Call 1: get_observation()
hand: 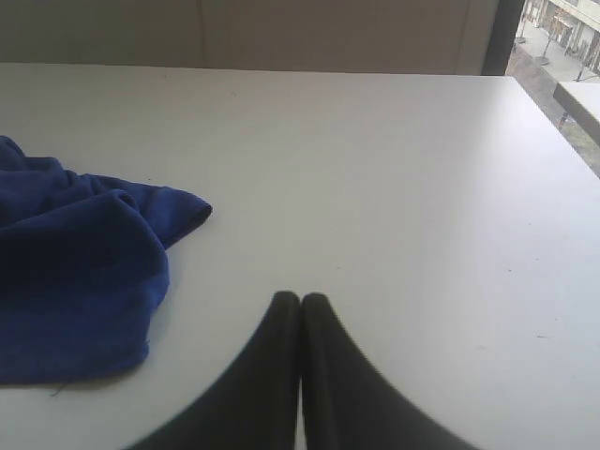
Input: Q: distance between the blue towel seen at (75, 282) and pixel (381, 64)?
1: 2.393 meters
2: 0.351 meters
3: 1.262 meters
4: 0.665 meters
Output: 4: 0.665 meters
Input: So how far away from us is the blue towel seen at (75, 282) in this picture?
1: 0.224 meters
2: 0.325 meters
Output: 2: 0.325 meters
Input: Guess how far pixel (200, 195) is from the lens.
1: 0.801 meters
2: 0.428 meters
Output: 2: 0.428 meters
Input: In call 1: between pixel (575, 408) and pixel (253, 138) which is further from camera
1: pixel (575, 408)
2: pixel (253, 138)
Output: 2: pixel (253, 138)
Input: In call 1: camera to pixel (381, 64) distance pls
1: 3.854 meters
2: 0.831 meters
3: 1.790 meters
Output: 2: 0.831 meters
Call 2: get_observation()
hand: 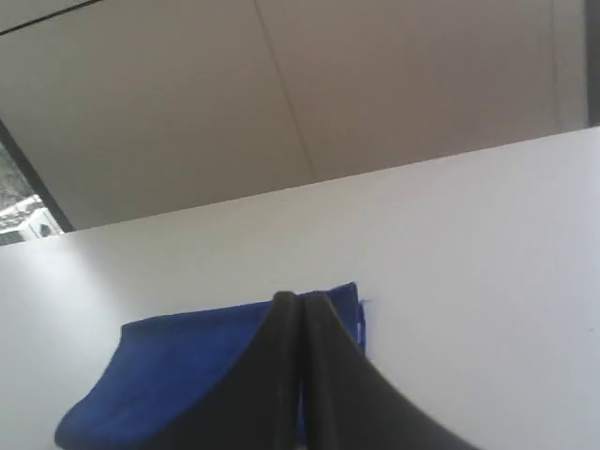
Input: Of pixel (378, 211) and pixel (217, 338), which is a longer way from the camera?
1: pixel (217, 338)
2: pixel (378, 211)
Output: 2: pixel (378, 211)
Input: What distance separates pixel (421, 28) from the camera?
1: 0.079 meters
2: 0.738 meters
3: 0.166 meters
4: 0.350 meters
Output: 2: 0.738 meters
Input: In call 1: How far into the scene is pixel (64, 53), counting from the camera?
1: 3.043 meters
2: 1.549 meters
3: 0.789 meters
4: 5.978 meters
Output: 3: 0.789 meters
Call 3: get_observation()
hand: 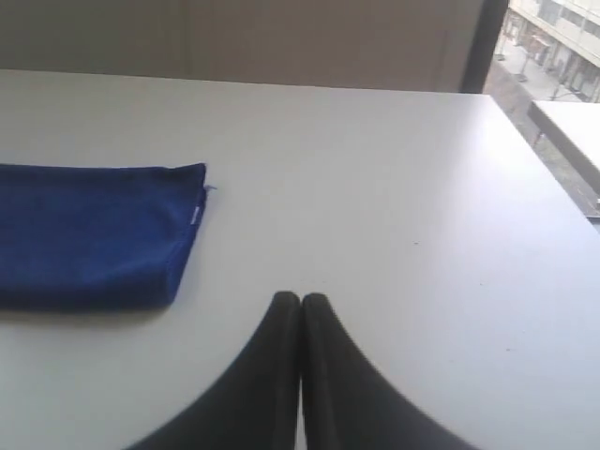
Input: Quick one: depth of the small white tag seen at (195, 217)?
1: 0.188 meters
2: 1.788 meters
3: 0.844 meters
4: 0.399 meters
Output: 4: 0.399 meters
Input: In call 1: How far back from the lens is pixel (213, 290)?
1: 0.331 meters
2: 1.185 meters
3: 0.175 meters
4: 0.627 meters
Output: 1: 0.331 meters
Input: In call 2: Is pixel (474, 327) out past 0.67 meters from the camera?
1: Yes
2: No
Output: 2: No
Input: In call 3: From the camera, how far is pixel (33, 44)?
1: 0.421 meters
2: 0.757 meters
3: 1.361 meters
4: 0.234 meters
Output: 2: 0.757 meters
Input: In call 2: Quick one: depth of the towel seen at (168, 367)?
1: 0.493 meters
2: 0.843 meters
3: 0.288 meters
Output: 1: 0.493 meters
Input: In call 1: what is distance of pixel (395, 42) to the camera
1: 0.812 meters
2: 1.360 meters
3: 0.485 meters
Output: 1: 0.812 meters
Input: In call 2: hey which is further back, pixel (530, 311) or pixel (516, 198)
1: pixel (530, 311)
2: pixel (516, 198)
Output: 2: pixel (516, 198)
